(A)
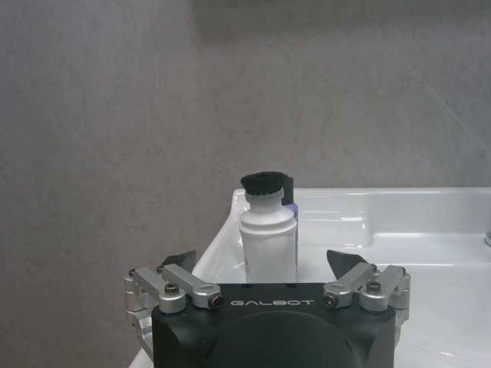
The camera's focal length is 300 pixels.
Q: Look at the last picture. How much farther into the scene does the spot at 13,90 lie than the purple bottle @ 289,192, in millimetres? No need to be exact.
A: Close to 226 millimeters.
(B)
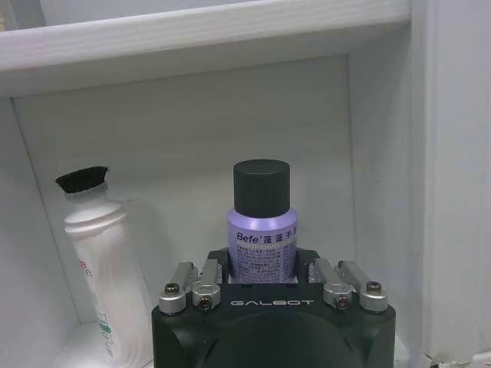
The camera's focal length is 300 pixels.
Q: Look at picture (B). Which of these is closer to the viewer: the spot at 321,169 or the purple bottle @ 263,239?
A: Pretty sure it's the purple bottle @ 263,239.
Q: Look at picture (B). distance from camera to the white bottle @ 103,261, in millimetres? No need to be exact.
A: The white bottle @ 103,261 sits about 191 millimeters away.
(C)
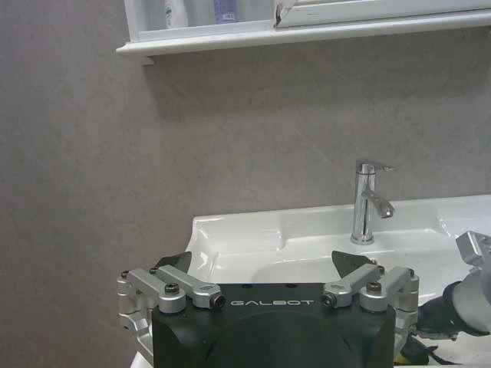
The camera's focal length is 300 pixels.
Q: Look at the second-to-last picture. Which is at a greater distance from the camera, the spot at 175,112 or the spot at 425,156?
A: The spot at 175,112 is farther.
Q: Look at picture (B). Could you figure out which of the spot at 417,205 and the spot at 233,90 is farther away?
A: The spot at 233,90 is more distant.
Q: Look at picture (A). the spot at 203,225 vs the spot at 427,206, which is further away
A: I think the spot at 203,225.
